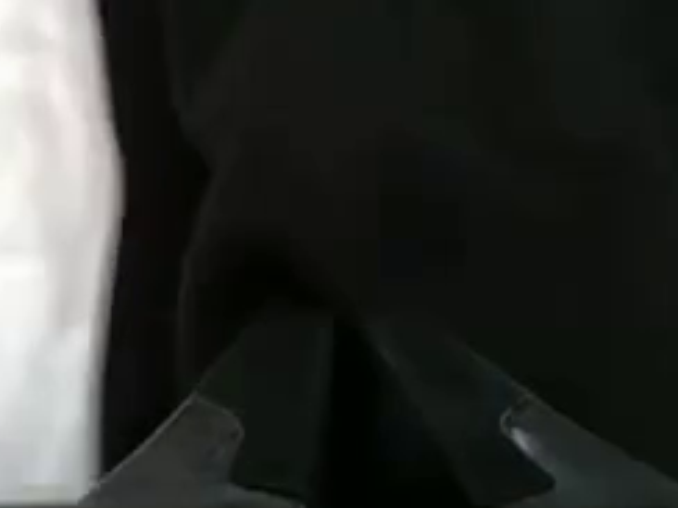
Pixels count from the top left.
distance camera the spot at (26, 398)
Don't use digits.
Answer:
Seventeen centimetres.
What depth does the camera see the spot at (343, 231) at? Don't use digits.
Answer:
Seventeen centimetres.
What is the direct line distance between the spot at (668, 134) and the spot at (26, 398)? Don't use digits.
Answer:
Fourteen centimetres.
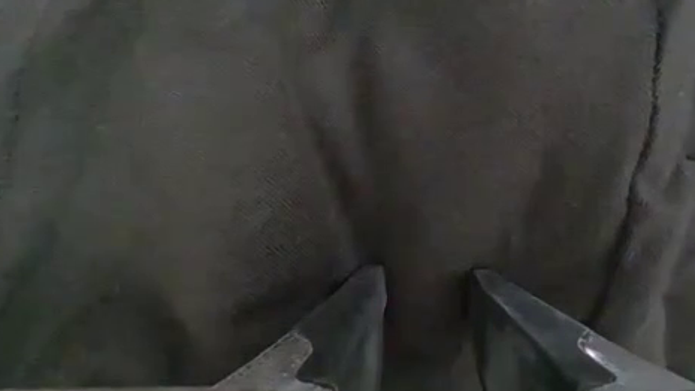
distance camera the spot at (6, 170)
Don't use digits.
Answer:
Ten centimetres.
What depth does the camera see the spot at (120, 324) at? Don't use digits.
Answer:
Eleven centimetres.
What is the direct line distance between the spot at (45, 160) and the spot at (120, 324)? Don't use digits.
Answer:
Four centimetres.
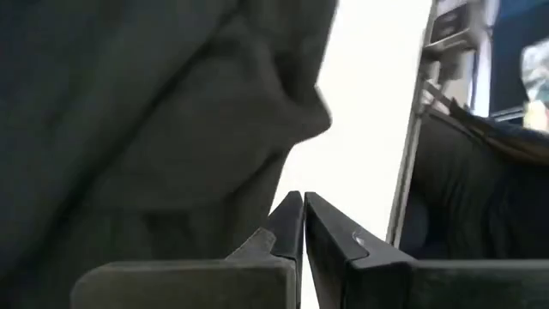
distance camera the spot at (45, 271)
Don't use digits.
Answer:
Twelve centimetres.
What depth does the camera see the spot at (262, 82) at? Don't use digits.
Answer:
Seventeen centimetres.
What is the direct line distance between the spot at (262, 82) and the spot at (286, 99)? Don't use digits.
Answer:
Three centimetres.
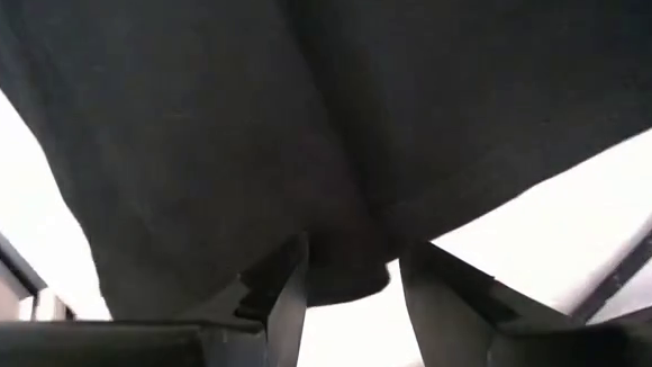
distance camera the spot at (376, 160)
Don't use digits.
Answer:
Twelve centimetres.
What depth does the camera see the spot at (354, 239) at? Don't use digits.
Answer:
Thirteen centimetres.
What is the direct line distance between the spot at (354, 239) and the spot at (100, 287)? Don't use digits.
Answer:
Eleven centimetres.
